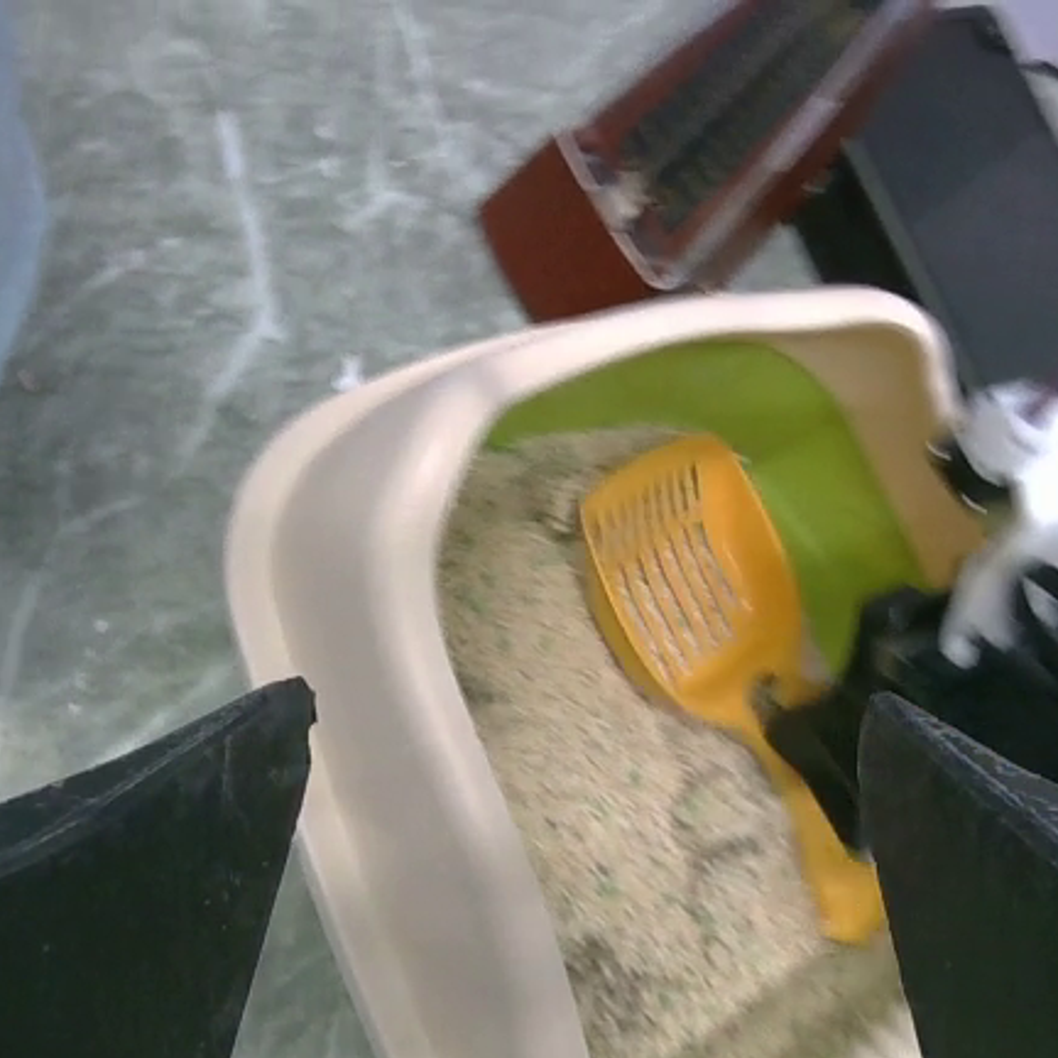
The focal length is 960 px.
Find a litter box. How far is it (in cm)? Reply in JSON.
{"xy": [829, 385], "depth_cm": 41.2}
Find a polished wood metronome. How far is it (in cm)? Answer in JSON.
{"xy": [642, 202], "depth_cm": 39.0}
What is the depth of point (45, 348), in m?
0.341
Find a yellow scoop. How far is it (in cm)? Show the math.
Position in the image: (691, 589)
Edge pixels: (630, 464), (867, 939)
Size in pixels = sqrt((867 - 630)**2 + (939 - 464)**2) = 531 px
Physical size ~ 23.4 cm
Depth = focal length * physical size / size in pixels = 960 * 23.4 / 531 = 42.3 cm
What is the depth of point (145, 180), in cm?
37.3
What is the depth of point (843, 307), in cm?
33.0
